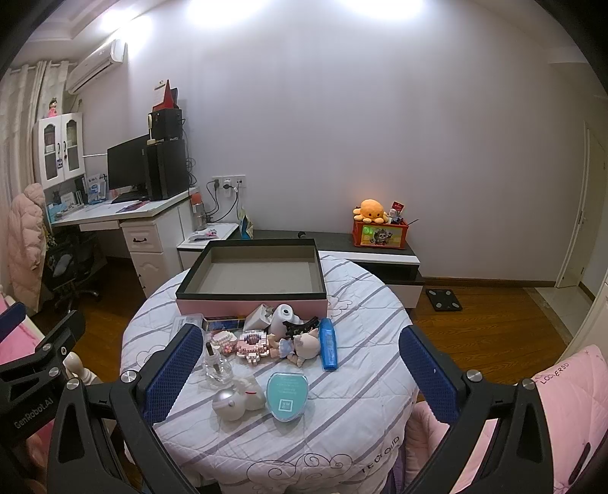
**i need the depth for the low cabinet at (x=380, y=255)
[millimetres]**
Approximately 1296 mm.

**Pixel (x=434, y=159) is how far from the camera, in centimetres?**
Roughly 126.8 cm.

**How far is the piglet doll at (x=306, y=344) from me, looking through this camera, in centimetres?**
Maybe 33.0 cm.

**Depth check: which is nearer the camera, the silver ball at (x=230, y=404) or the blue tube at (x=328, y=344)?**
The silver ball, by the look of it.

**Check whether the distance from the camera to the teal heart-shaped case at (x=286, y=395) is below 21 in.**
Yes

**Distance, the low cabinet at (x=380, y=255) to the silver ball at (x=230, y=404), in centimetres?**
Around 121.7 cm, point to point.

